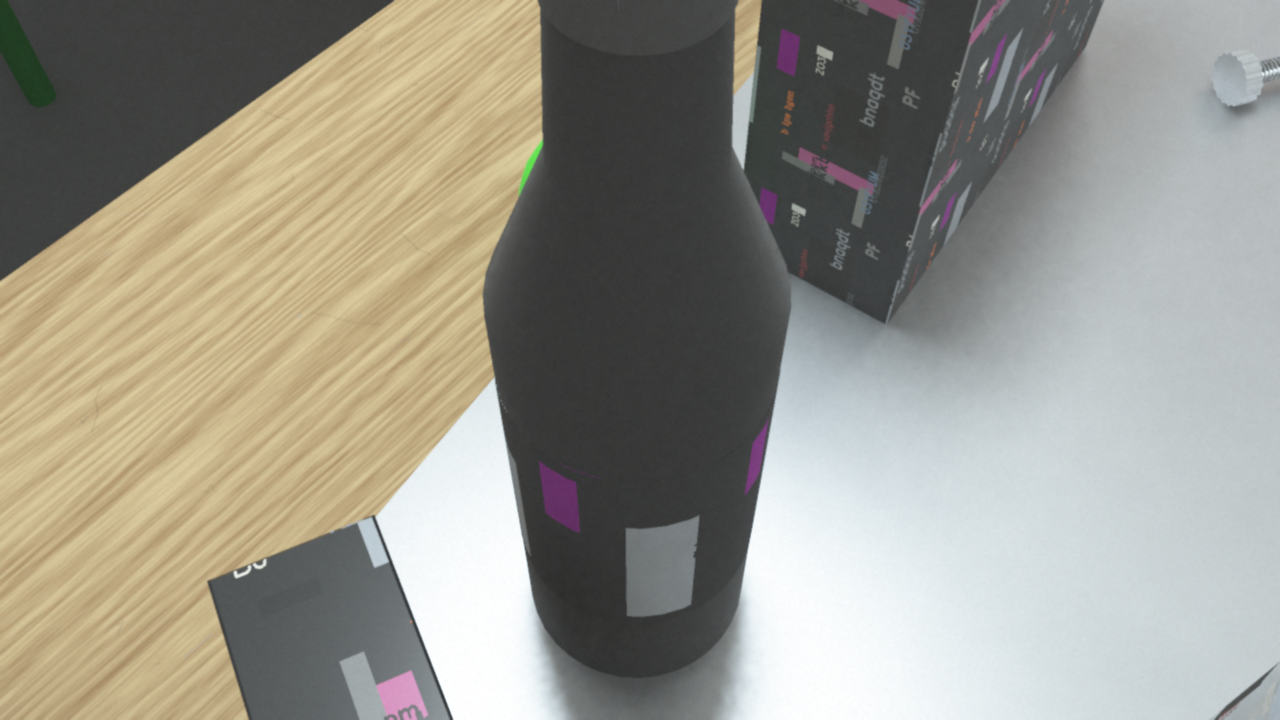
### please estimate depth for pixel column 121, row 252
Report lengths in centimeters. Number only.
43.0

### Please report the distance between the lens and pixel column 742, row 642. Report lengths in centimeters. Number only.
35.6

### Between pixel column 251, row 598 and pixel column 517, row 234, how far is it? Report lengths in centimeters. Number only.
9.8

### From where this photo was taken, how far away is pixel column 293, row 654? Report lengths in centimeters. Number only.
25.8

### Quick one: depth of pixel column 836, row 233? Report lengths in centimeters. Number only.
39.5

### Need the farther of pixel column 251, row 598 and pixel column 517, row 234 from the camera.
pixel column 251, row 598

